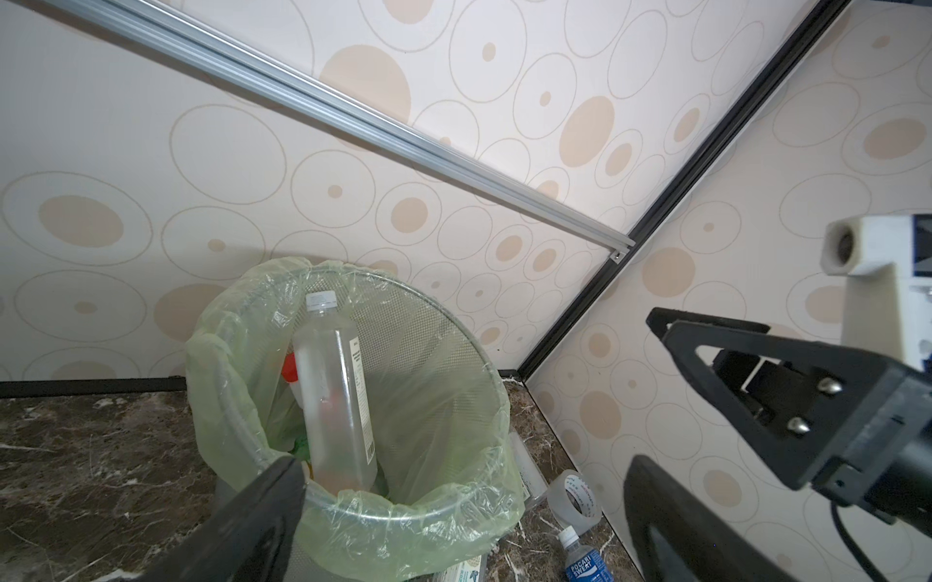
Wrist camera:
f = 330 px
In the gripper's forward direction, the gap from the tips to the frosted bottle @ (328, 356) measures 21cm.
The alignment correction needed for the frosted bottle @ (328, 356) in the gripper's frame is 13cm to the left and 12cm down.
